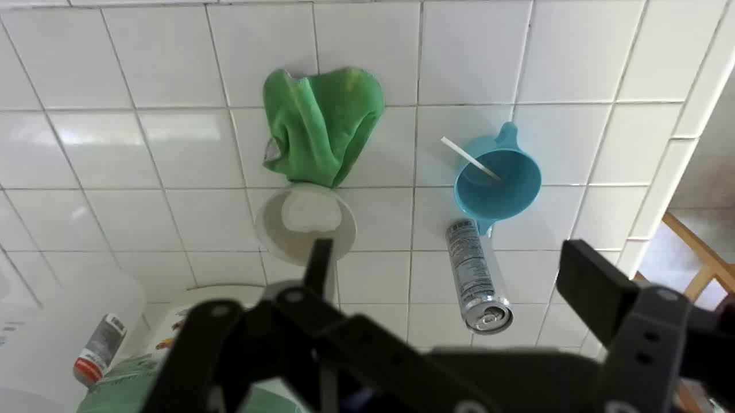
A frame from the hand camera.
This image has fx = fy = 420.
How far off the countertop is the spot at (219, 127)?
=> Approx. 0.000 metres
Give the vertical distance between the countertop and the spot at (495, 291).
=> Approx. 0.144 metres
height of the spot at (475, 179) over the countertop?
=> Approx. 0.022 metres
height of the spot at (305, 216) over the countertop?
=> Approx. 0.017 metres
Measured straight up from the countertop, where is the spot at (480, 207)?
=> Approx. 0.056 metres
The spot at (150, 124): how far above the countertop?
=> Approx. 0.000 metres
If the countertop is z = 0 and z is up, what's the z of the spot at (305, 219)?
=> Approx. 0.017 metres
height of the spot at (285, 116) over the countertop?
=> Approx. 0.018 metres
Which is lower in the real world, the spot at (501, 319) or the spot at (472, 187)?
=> The spot at (472, 187)
